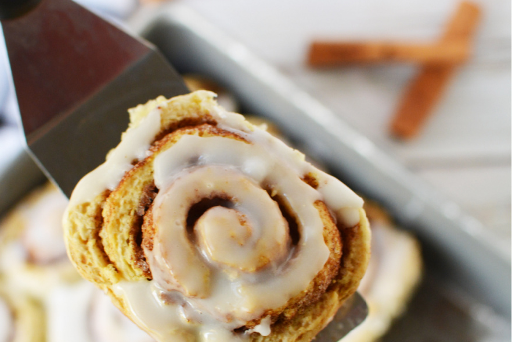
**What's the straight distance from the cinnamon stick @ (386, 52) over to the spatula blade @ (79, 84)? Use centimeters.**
I'd say 19.0 cm.

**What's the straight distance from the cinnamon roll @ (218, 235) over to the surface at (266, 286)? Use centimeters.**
I'd say 1.7 cm.

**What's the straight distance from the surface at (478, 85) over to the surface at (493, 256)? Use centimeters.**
I'd say 10.2 cm.

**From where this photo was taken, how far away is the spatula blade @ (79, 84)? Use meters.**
About 0.260 m.

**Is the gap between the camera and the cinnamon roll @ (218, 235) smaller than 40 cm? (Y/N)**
Y

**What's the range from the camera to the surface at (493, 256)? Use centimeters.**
Roughly 34.9 cm from the viewpoint.

